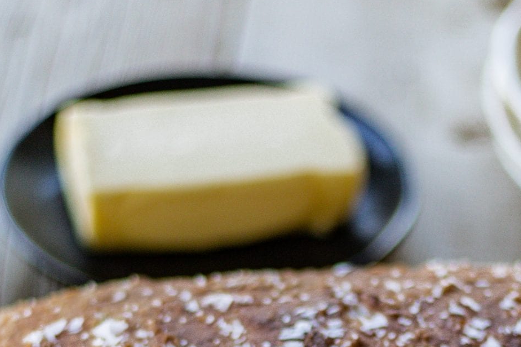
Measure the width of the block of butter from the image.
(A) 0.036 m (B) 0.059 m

(B) 0.059 m

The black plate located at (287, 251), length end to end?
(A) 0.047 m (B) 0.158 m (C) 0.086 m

(B) 0.158 m

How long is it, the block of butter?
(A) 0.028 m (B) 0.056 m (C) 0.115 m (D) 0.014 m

(C) 0.115 m

